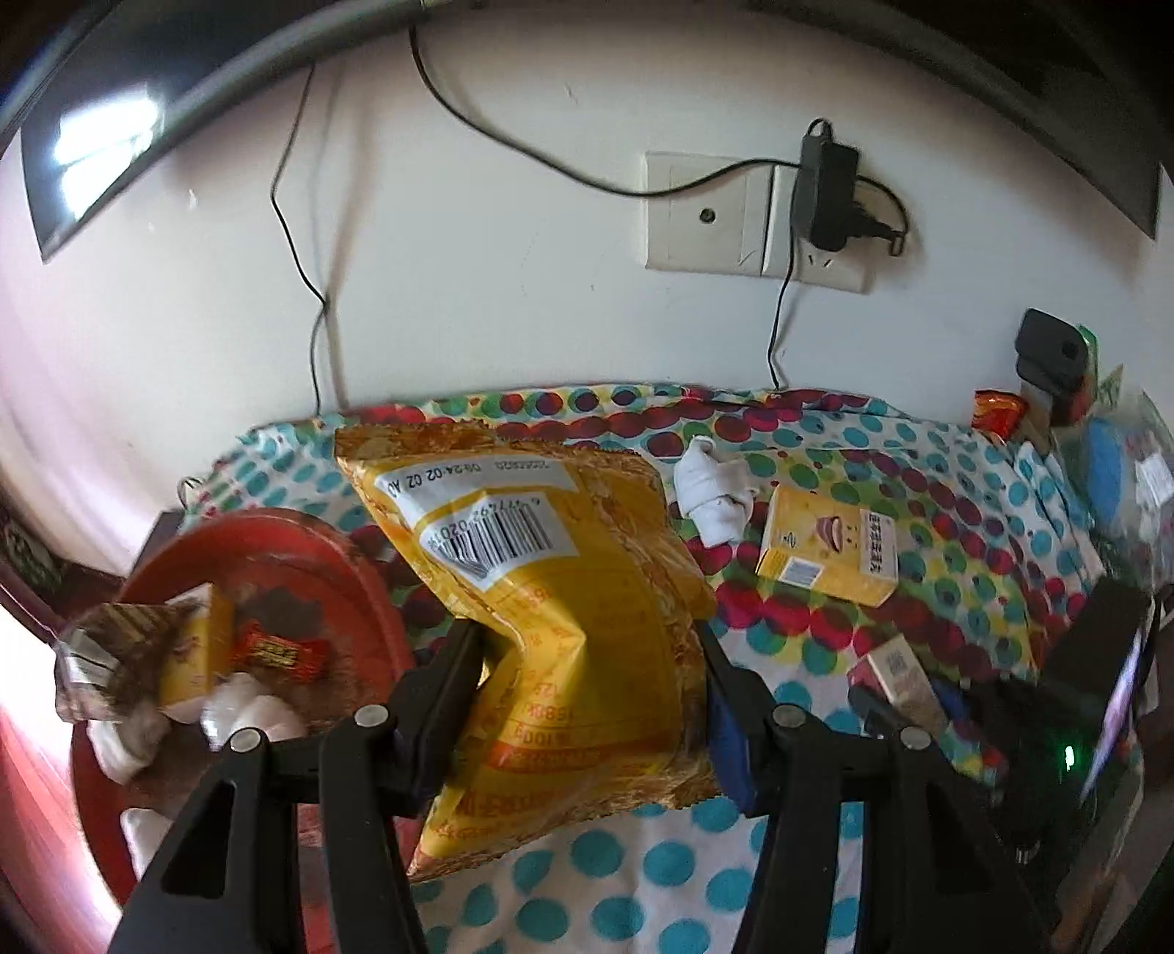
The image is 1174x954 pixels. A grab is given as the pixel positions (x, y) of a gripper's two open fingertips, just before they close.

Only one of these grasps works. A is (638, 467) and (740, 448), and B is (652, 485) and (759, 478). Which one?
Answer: B

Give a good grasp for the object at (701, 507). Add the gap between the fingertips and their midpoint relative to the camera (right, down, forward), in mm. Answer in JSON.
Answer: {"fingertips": [[660, 502], [760, 488]], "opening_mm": 71, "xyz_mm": [86, -7, 283]}

